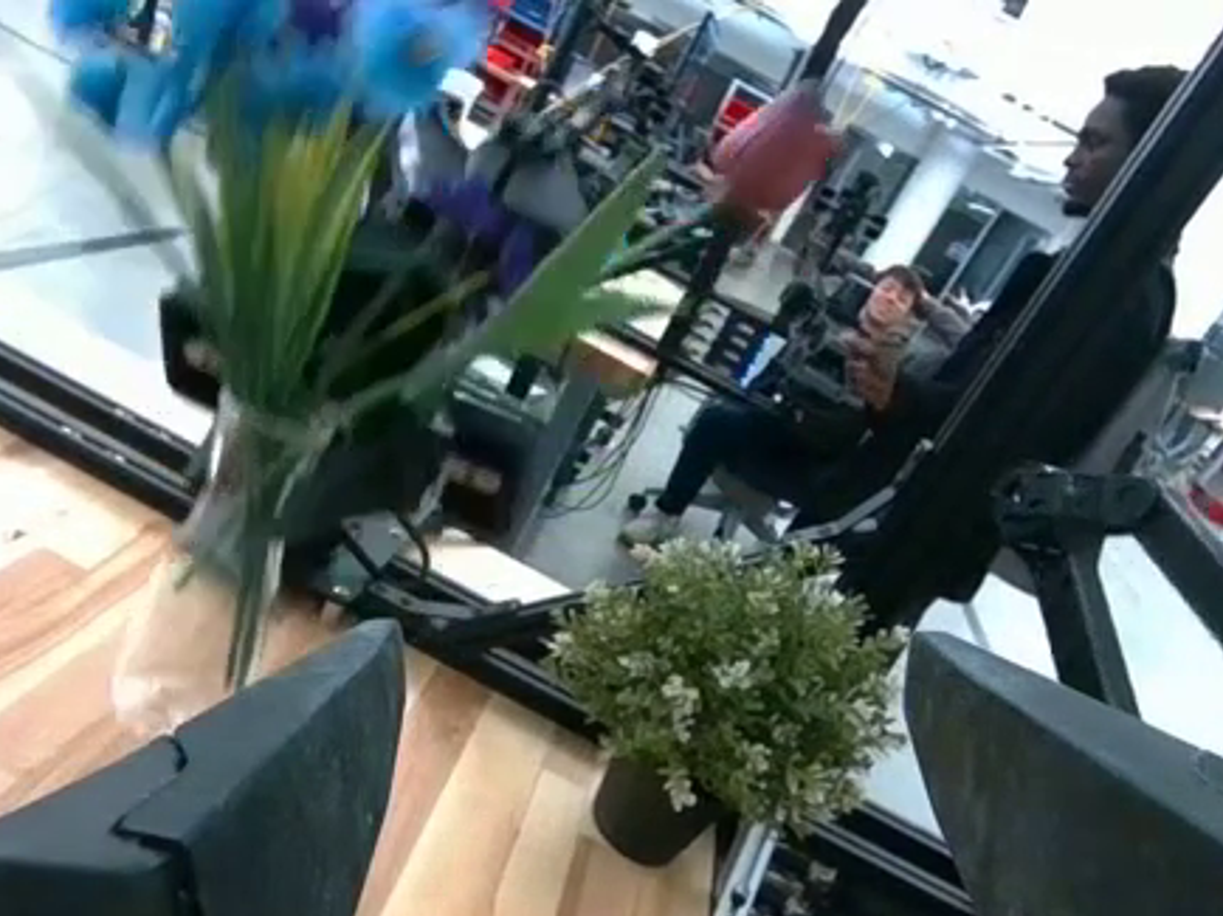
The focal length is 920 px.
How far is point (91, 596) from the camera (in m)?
0.560
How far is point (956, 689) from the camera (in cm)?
9.4
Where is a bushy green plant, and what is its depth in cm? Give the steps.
Position in the image: (719, 663)
Opposite edges: (722, 800), (736, 547)
Apparent span = √((736 - 722)² + (800 - 547)²) = 253 px
Real span ≈ 14.4 cm
Depth = focal length × real span / apparent span = 920 × 14.4 / 253 = 52.4 cm
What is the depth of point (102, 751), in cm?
47.3
